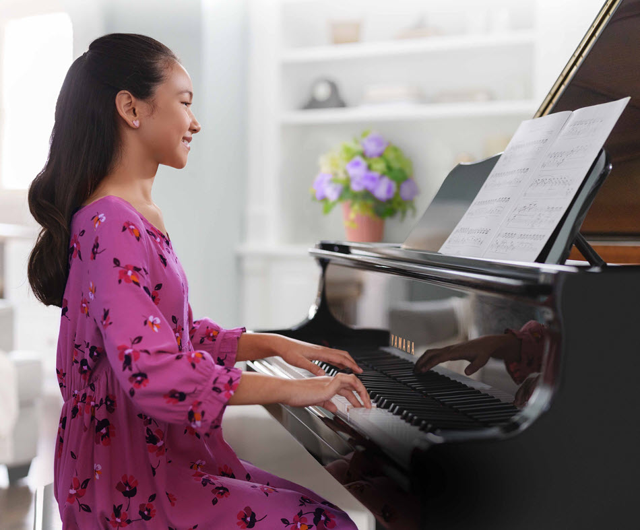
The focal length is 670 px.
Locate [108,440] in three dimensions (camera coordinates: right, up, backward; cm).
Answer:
(-37, -31, -118)

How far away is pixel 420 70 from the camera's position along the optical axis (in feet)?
14.2

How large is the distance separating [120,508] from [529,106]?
3383mm

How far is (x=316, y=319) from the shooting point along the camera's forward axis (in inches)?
73.5

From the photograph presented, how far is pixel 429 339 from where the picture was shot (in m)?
1.45

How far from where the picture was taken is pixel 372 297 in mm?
1691

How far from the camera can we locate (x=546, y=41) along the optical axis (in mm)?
3748

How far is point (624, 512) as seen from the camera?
1.03 meters

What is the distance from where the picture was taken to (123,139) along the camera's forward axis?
4.08ft

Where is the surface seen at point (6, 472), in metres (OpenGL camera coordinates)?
(-1.43, -0.95, -3.07)

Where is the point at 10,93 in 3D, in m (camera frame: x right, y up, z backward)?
(-1.62, 0.90, -3.53)

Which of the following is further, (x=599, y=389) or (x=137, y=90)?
(x=137, y=90)

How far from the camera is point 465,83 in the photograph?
4254 millimetres

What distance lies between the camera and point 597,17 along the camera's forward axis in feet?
5.89

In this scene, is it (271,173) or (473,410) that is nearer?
(473,410)

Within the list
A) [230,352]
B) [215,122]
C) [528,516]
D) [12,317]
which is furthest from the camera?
[215,122]

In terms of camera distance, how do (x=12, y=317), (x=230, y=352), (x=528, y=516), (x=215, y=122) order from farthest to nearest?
(x=215, y=122) > (x=12, y=317) > (x=230, y=352) > (x=528, y=516)

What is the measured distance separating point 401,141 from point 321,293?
8.96 feet

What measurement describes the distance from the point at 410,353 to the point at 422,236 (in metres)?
0.50

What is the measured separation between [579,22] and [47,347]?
3.46 metres

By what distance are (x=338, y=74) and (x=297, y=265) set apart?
4.41 ft

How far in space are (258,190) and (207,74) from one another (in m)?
0.84

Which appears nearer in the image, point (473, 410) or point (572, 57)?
point (473, 410)
